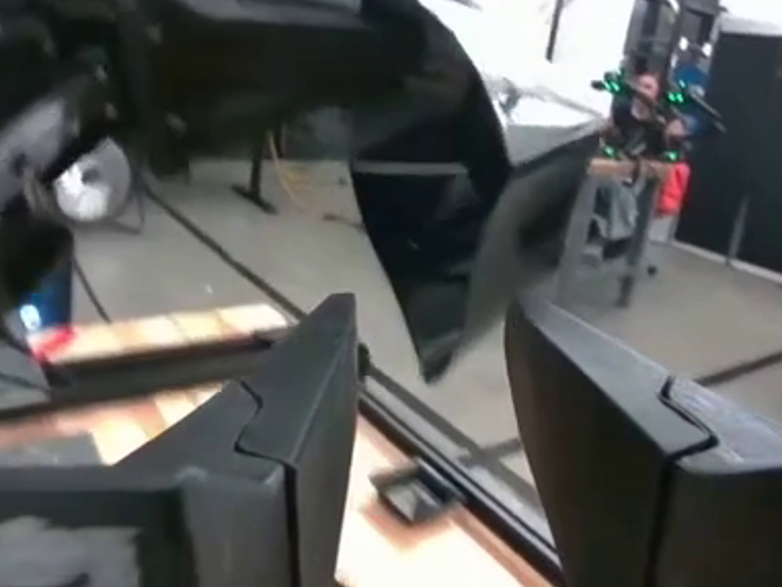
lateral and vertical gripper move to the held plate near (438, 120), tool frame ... right 0.002 meters; up 0.020 meters
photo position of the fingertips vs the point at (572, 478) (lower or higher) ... higher
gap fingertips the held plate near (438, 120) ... 0.068 meters
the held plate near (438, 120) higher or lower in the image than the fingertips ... higher
